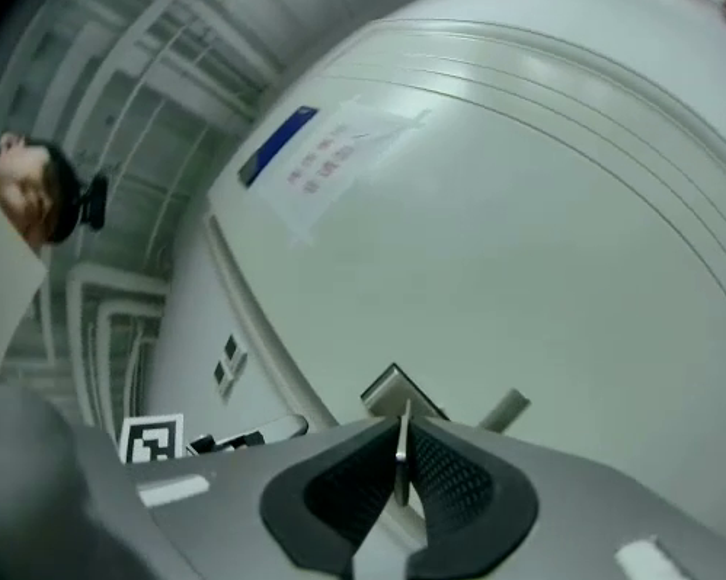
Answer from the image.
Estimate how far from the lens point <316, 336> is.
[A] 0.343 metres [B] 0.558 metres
[A] 0.343 metres
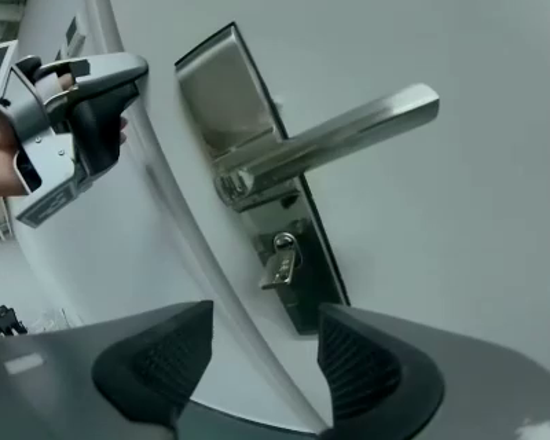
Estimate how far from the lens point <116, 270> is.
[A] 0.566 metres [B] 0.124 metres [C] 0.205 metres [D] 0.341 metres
[D] 0.341 metres
